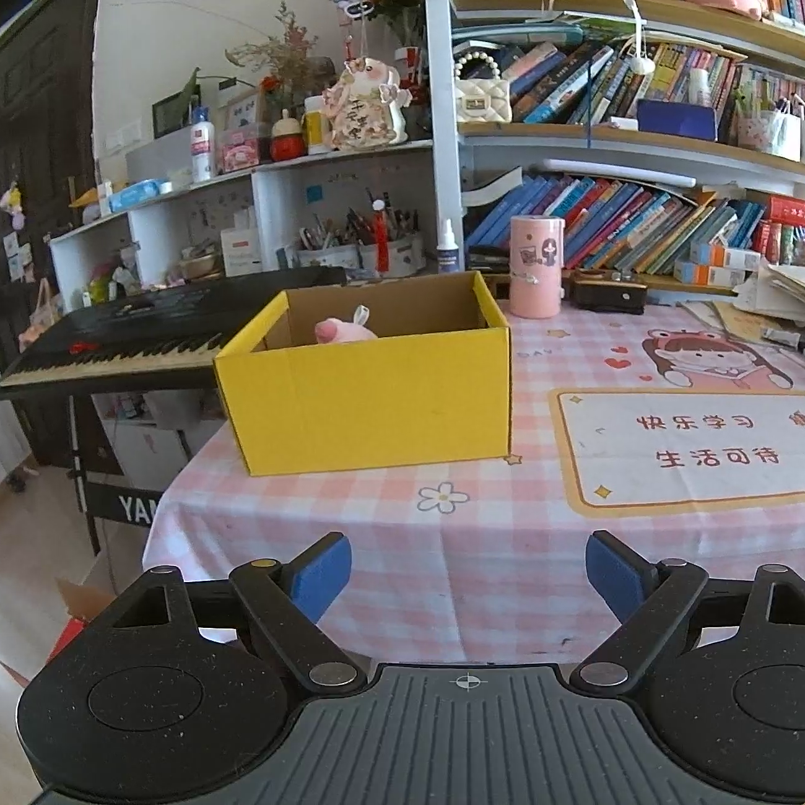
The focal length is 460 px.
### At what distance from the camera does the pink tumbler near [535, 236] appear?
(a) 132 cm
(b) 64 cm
(b)

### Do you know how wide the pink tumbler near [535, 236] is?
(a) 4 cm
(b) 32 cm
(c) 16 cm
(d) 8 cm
(d)

